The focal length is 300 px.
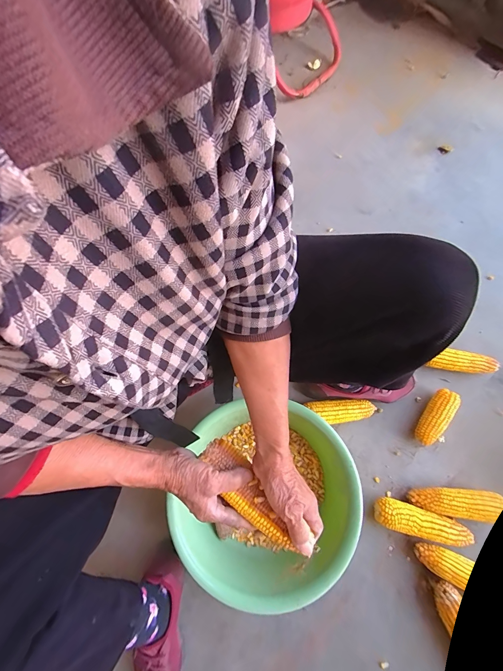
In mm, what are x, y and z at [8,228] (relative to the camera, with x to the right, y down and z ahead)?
(-58, -25, 71)

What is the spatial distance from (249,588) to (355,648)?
269mm

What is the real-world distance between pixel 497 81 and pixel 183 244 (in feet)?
4.855

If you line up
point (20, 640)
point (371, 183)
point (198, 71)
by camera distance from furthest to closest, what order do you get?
point (371, 183) > point (20, 640) > point (198, 71)

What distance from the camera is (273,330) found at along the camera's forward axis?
0.313 metres

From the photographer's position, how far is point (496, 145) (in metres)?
0.973

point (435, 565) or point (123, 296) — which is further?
point (435, 565)

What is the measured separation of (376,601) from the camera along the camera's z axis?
0.596 metres

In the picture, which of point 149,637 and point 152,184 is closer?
point 152,184

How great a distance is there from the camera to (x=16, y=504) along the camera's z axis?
326mm

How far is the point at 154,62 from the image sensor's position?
4.00 inches

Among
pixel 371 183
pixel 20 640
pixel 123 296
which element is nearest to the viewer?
pixel 123 296

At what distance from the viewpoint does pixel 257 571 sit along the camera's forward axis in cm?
56.4

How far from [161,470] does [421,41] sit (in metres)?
1.616

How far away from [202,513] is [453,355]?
636 millimetres

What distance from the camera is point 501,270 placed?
0.797 meters

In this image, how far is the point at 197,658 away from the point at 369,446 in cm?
53.7

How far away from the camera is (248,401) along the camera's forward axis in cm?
36.1

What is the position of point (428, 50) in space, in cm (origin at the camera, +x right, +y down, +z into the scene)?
(63.9, -102.9, 107.7)

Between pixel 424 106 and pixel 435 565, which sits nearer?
pixel 435 565

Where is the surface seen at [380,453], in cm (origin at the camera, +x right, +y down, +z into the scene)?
(29.3, 26.8, 67.6)

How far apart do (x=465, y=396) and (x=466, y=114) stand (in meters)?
0.928

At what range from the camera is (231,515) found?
15.07 inches
